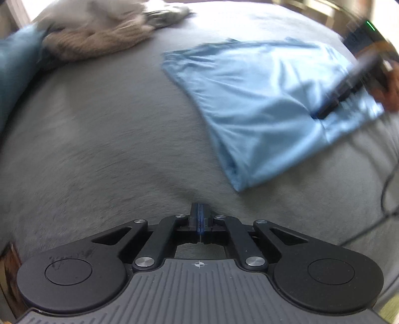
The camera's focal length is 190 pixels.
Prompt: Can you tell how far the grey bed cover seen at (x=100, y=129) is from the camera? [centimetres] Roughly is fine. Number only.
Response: 22

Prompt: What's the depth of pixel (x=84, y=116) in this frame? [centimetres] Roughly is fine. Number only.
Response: 23

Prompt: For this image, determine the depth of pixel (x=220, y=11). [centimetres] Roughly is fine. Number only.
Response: 59

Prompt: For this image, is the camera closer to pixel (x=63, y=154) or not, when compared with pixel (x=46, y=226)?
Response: no

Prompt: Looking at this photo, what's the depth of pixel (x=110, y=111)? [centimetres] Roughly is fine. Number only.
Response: 24

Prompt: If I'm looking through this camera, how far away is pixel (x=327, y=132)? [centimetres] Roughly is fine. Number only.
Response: 21

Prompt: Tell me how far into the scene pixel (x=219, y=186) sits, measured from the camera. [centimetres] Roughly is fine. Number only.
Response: 18

